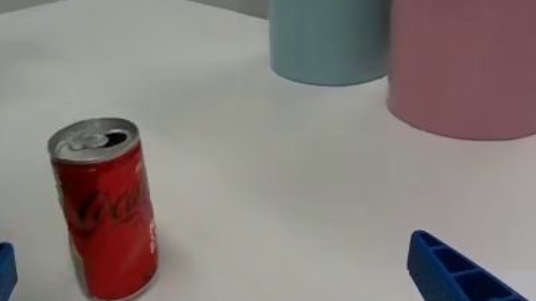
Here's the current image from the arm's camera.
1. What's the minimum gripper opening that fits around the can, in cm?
5.0
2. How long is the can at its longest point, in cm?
11.2
